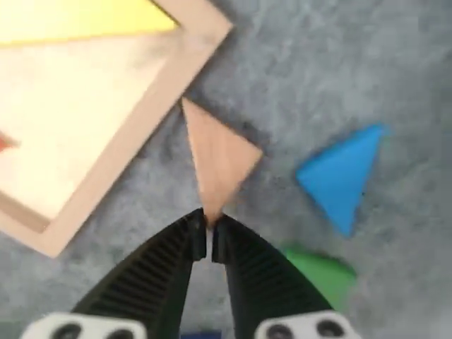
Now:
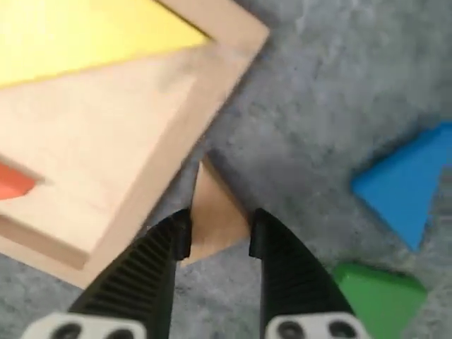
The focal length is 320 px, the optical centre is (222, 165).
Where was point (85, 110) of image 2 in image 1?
[59, 79]
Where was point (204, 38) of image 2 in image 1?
[174, 24]
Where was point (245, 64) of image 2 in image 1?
[208, 53]
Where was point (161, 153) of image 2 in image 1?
[127, 126]
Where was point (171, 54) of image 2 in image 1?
[144, 37]
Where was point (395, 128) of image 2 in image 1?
[334, 126]
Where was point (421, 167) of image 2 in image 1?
[353, 161]
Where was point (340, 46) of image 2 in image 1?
[292, 48]
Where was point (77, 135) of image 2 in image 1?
[49, 102]
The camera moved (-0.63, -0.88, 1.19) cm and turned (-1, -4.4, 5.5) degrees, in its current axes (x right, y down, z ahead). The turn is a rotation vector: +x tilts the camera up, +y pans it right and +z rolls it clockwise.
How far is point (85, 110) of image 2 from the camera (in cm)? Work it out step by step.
Same point in image 1: (59, 79)
Lens distortion: small
Corrected for the turn = (59, 79) rotated by (1, 4.4, -5.5) degrees = (81, 91)
Disparity in y = 91 − 110 = -19 px
Pixels from centre = 91 − 165 = -74 px
Depth = (focal length × move down − pixels from centre × move ahead) / disparity = (320 × (-0.88) − (-74) × 1.19) / (-19) = (-281.6 − (-88.06)) / (-19) = -193.54 / (-19) = 10.2 cm
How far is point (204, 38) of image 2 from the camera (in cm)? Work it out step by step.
Same point in image 1: (174, 24)
Lens distortion: small
Corrected for the turn = (174, 24) rotated by (1, 4.4, -5.5) degrees = (185, 23)
Disparity in x = 185 − 204 = -19 px
Pixels from centre = 185 − 222 = -37 px
Depth = (focal length × move right − pixels from centre × move ahead) / disparity = (320 × (-0.63) − (-37) × 1.19) / (-19) = (-201.6 − (-44.03)) / (-19) = -157.57 / (-19) = 8.3 cm
